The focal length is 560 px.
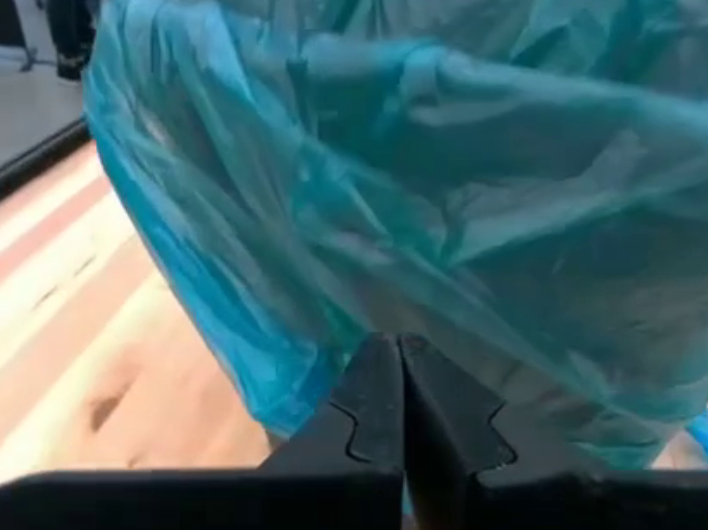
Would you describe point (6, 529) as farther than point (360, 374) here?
No

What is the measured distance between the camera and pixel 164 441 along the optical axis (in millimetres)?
316

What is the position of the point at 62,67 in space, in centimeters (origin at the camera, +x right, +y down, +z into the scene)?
(-163.5, -110.7, 308.9)

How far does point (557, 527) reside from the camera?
0.04 metres

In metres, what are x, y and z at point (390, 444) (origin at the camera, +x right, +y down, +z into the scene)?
(0.004, 0.020, 0.063)

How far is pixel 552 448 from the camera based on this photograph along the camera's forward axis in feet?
0.20

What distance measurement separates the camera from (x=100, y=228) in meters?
0.48

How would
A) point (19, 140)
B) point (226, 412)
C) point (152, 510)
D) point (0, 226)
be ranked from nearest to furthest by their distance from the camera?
point (152, 510) → point (226, 412) → point (0, 226) → point (19, 140)

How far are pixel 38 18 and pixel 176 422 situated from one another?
148.85 inches

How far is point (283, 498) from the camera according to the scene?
1.36 inches

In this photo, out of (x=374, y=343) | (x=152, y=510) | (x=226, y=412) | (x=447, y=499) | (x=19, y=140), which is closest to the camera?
(x=152, y=510)

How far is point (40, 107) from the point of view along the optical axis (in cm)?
277.3

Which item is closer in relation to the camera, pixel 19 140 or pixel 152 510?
pixel 152 510

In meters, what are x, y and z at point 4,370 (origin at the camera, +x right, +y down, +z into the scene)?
(-0.224, 0.068, 0.352)

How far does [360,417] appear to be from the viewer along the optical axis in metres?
0.07

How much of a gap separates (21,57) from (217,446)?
378.4cm

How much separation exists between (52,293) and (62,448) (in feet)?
0.48

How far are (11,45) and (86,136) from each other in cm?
333.4

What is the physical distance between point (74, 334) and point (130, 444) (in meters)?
0.11

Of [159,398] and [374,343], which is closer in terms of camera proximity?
[374,343]

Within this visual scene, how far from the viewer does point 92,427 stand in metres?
0.32

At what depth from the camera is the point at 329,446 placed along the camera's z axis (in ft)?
0.20

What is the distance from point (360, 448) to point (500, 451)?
0.01m
